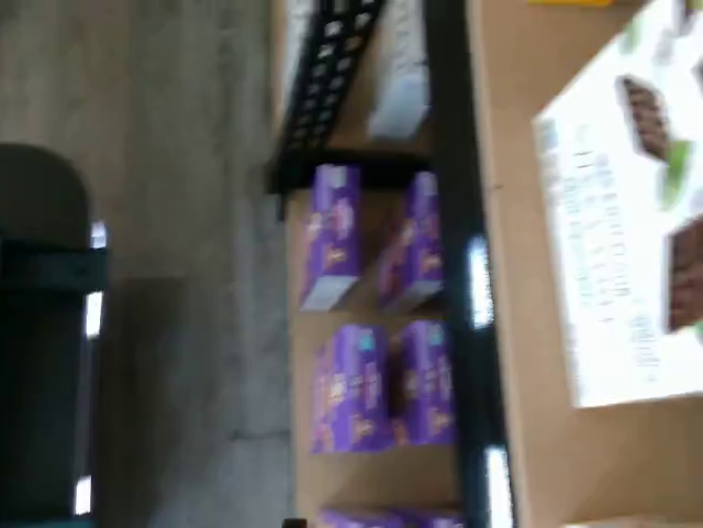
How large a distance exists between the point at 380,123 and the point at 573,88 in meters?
0.73

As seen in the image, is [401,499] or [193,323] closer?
[401,499]

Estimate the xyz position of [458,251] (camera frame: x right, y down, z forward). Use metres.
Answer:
(0.052, -0.013, 0.350)

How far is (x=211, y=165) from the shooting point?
108.9 cm

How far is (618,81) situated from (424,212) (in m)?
0.56

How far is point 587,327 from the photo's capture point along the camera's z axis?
0.29m

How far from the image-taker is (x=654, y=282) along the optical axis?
24.3 cm

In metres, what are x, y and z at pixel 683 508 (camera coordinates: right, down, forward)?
(0.144, 0.104, 0.297)

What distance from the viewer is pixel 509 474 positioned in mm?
295

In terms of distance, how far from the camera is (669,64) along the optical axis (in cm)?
23.8

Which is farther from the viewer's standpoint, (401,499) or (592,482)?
(401,499)

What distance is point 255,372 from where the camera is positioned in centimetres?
101.1

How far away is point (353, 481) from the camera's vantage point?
93.3cm

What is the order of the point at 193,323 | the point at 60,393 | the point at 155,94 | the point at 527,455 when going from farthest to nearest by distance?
the point at 155,94 > the point at 193,323 > the point at 60,393 > the point at 527,455

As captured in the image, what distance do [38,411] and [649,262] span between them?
557 mm

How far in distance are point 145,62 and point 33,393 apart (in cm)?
68.4

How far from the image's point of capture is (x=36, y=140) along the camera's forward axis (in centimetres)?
103.2

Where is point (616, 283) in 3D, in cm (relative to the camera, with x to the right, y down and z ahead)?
(10.2, 0.3, 26.5)

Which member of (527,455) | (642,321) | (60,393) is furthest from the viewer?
(60,393)

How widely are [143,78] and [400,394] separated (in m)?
0.68

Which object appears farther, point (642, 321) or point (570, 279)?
point (570, 279)

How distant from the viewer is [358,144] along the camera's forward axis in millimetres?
1048

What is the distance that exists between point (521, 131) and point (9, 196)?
0.54 meters
